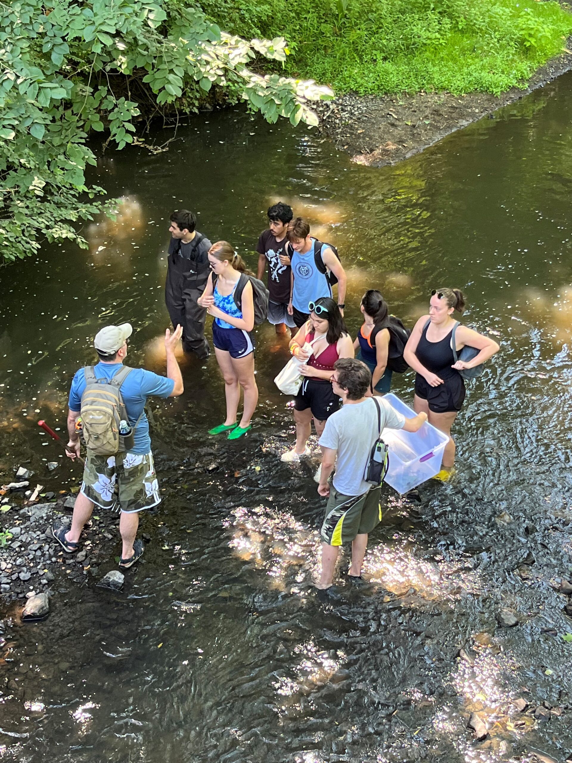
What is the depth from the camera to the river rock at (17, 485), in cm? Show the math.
Edge pixels: (2, 487), (29, 484)
Actual size across the view ≈ 27.4 cm
Apparent size = √((29 − 2)² + (487 − 484)²) = 27 px
Focal length ≈ 620 px
Depth = focal length × actual size / apparent size = 620 × 27.4 / 27 = 629.2 cm
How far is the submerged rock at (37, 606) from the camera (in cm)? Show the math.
Edge pixels: (22, 610), (49, 610)
Actual size across the view ≈ 21.4 cm
Apparent size = 49 − 22 = 27 px
Depth = focal length × actual size / apparent size = 620 × 21.4 / 27 = 491.4 cm
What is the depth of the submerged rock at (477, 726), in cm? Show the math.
Edge pixels: (470, 715), (485, 737)
Actual size across the view ≈ 17.7 cm
Apparent size = √((485 − 470)² + (737 − 715)²) = 27 px
Depth = focal length × actual size / apparent size = 620 × 17.7 / 27 = 406.4 cm
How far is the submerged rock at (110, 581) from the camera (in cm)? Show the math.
Edge pixels: (97, 582), (123, 582)
Actual size across the view ≈ 21.7 cm
Apparent size = 123 − 97 = 26 px
Depth = focal length × actual size / apparent size = 620 × 21.7 / 26 = 517.5 cm
